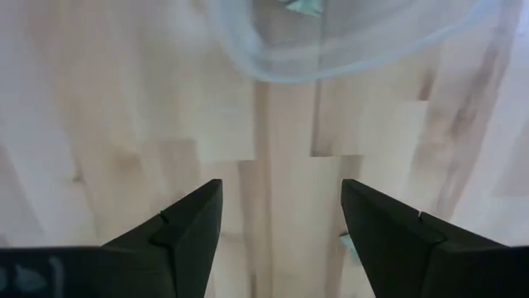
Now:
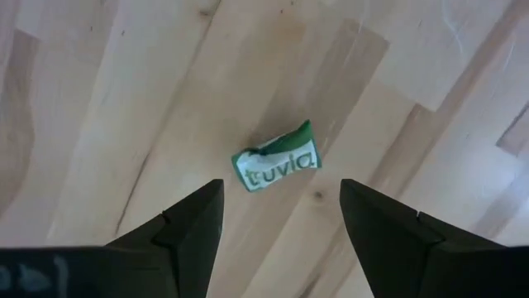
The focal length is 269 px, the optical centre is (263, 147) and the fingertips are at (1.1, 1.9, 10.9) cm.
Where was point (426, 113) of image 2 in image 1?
[249, 162]
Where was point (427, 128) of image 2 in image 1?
[257, 170]
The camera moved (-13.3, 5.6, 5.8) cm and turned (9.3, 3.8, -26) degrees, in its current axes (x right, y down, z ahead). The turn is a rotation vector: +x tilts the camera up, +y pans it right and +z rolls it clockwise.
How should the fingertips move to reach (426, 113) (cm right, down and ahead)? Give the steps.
Same point in image 1: (249, 162)
Lens distortion: small
With the camera's turn undone = (249, 162) rotated by (-9.3, -3.8, 26) degrees = (216, 193)
Disparity in x = 216 - 426 = -210 px
Pixels from centre = 216 - 263 = -47 px
Depth = (focal length * move right - pixels from centre * move ahead) / disparity = (269 * (-13.3) - (-47) * 5.8) / (-210) = (-3577.7 - (-272.6)) / (-210) = -3305.1 / (-210) = 15.7 cm
Right of the camera = (x - centre x) * depth / focal length = (426 - 263) * 15.7 / 269 = 9.5 cm
Down from the camera = (y - centre y) * depth / focal length = (113 - 147) * 15.7 / 269 = -2.0 cm
Offset = (right, down, depth) - fingertips = (9.5, -2.0, 15.7) - (1.1, 1.9, 10.9) = (8.4, -3.9, 4.8) cm
Between the fingers? no
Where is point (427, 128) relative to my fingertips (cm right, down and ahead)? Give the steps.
Same point in image 1: (257, 170)
Lens distortion: small
With the camera's turn undone = (257, 170) rotated by (-9.3, -3.8, 26) degrees = (220, 204)
Disparity in x = 220 - 427 = -207 px
Pixels from centre = 220 - 263 = -43 px
Depth = (focal length * move right - pixels from centre * move ahead) / disparity = (269 * (-13.3) - (-43) * 5.8) / (-207) = (-3577.7 - (-249.4)) / (-207) = -3328.3 / (-207) = 16.1 cm
Right of the camera = (x - centre x) * depth / focal length = (427 - 263) * 16.1 / 269 = 9.8 cm
Down from the camera = (y - centre y) * depth / focal length = (128 - 147) * 16.1 / 269 = -1.1 cm
Offset = (right, down, depth) - fingertips = (9.8, -1.1, 16.1) - (1.1, 1.9, 10.9) = (8.7, -3.0, 5.2) cm
Between the fingers? no
